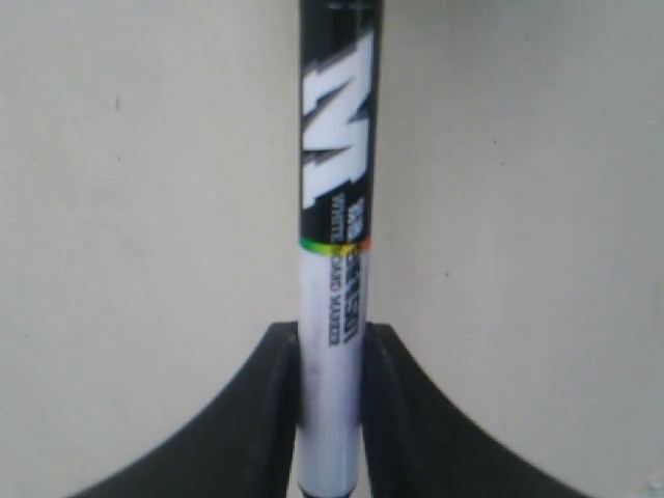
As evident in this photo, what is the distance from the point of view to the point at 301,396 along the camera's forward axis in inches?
4.27

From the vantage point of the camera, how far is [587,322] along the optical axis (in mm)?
178

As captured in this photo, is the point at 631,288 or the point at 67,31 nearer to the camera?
the point at 67,31

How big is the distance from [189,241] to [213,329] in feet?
0.127

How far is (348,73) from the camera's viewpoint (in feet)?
0.281

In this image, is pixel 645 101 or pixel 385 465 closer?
pixel 385 465

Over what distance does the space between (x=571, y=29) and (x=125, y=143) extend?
5.08 inches

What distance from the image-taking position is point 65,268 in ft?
0.596

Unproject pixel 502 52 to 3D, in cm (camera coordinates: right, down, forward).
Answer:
(4.6, -4.6, 13.6)

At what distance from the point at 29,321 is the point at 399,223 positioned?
0.145 meters

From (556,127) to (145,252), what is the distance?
136 mm

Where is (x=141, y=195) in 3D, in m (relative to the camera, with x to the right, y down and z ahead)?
(-0.061, -0.010, 0.165)

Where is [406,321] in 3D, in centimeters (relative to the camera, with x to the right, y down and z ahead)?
(2.7, 3.4, 18.3)

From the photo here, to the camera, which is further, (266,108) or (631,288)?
(631,288)

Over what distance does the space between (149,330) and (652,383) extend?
0.615 feet

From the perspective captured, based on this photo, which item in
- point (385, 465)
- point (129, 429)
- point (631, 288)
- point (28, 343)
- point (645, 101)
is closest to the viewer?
point (385, 465)

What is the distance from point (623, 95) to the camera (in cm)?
14.0

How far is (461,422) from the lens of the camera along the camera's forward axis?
0.078 m

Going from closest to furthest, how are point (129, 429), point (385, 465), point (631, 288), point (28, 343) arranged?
1. point (385, 465)
2. point (631, 288)
3. point (28, 343)
4. point (129, 429)

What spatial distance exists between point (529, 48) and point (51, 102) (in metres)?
0.136

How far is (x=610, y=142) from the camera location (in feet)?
0.480

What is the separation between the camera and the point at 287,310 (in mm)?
185

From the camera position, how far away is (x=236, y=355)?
19.7 centimetres
